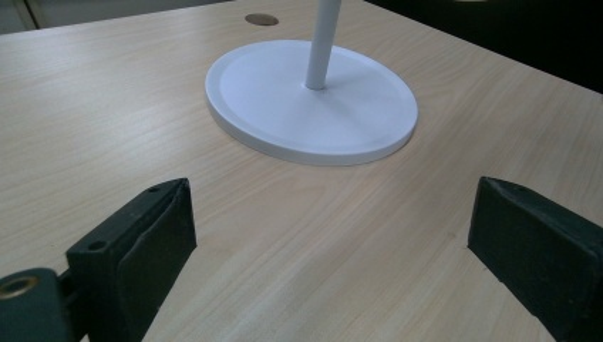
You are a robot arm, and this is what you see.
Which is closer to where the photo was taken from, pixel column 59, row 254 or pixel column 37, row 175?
Pixel column 59, row 254
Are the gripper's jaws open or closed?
Open, with nothing between them
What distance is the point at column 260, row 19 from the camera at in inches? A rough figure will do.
~17 inches
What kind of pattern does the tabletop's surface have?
The tabletop has a light wood-grain pattern with fine streaks.
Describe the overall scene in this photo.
A pale wooden table fills most of the view, with a round white base and a white pole rising from it near the top. Two dark gripper jaws reach in from the lower left and right edges. A small brownish disc is set in the table farther back, and the area beyond the table's edge at the upper right is dark.
